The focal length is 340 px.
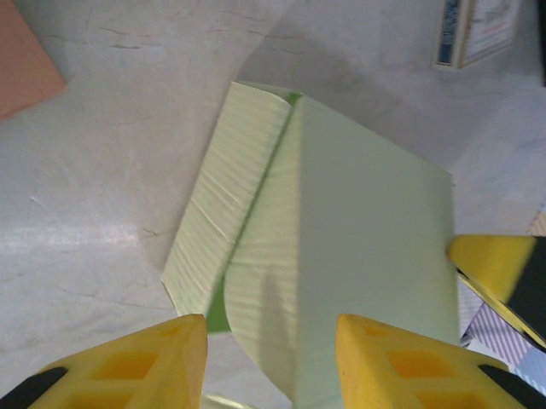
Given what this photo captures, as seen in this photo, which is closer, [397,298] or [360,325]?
[360,325]

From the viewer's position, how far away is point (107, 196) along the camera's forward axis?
0.136 m

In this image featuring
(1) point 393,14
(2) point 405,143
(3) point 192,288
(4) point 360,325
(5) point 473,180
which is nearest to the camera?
(4) point 360,325

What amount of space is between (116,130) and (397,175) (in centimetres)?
12.4

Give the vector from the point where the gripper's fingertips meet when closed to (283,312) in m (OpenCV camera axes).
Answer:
(0.004, -0.001, 0.014)

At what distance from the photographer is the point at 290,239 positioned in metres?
0.109

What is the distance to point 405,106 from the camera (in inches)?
8.49

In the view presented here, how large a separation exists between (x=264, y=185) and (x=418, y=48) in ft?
0.489

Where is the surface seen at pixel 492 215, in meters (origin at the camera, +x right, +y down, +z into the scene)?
(0.269, 0.011, 0.397)

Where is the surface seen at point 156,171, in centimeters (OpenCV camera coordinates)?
(-4.8, -1.5, 14.4)

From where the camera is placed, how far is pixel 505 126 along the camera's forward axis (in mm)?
310

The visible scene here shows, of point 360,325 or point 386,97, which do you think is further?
point 386,97

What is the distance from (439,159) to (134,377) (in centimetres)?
27.0

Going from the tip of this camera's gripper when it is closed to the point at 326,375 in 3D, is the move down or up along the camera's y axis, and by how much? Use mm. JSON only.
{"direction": "down", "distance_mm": 21}

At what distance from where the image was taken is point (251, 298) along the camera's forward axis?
4.64 inches

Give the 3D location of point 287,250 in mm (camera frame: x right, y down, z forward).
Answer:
(6, 14, 109)

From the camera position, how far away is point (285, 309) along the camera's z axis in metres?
0.107

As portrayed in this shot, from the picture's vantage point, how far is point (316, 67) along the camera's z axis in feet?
0.540

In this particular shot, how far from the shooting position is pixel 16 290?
0.437 feet

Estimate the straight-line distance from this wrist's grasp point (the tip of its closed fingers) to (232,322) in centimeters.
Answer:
3.5

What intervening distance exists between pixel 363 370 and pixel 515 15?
9.63 inches

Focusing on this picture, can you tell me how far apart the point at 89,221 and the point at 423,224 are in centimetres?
15.9

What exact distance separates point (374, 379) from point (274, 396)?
274mm

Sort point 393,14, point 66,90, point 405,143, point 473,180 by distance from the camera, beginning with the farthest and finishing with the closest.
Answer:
point 473,180 → point 405,143 → point 393,14 → point 66,90

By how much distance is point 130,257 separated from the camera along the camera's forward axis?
0.508ft

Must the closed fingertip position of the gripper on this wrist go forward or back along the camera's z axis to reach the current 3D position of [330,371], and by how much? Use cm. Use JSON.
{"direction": "forward", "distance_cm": 1.9}

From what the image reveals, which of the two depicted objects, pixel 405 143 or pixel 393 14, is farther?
pixel 405 143
